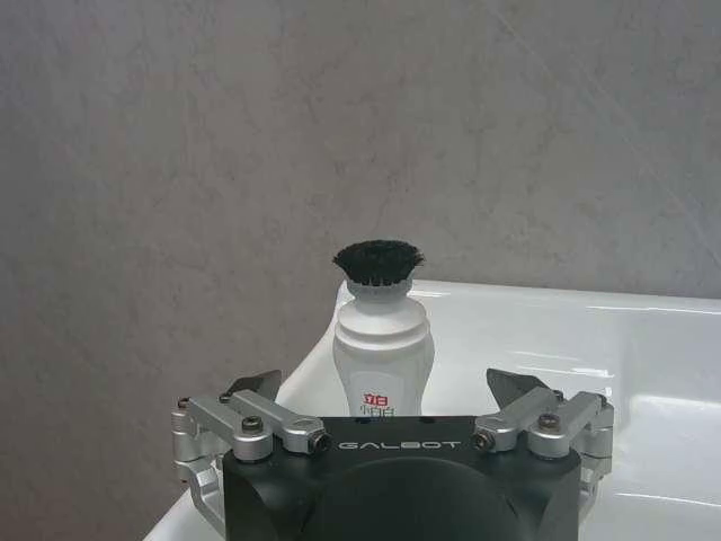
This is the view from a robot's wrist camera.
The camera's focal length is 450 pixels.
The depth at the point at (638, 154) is 11.6in.
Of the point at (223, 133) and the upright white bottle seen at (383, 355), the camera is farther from the point at (223, 133).
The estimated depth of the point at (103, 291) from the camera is 19.5in.
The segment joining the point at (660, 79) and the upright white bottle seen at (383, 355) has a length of 10.4in.
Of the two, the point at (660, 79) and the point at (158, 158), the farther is the point at (158, 158).
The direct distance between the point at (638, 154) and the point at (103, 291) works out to 20.9in.
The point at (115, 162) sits 17.0in from the camera.
